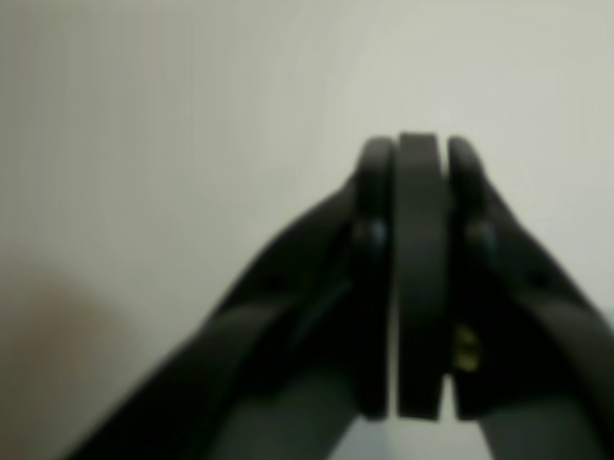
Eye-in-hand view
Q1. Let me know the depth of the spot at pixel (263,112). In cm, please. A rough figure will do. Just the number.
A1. 27

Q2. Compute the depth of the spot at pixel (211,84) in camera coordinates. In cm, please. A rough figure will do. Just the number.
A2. 28

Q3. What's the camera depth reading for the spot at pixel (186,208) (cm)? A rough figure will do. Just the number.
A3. 28

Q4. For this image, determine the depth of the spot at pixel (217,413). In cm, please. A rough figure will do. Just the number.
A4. 7

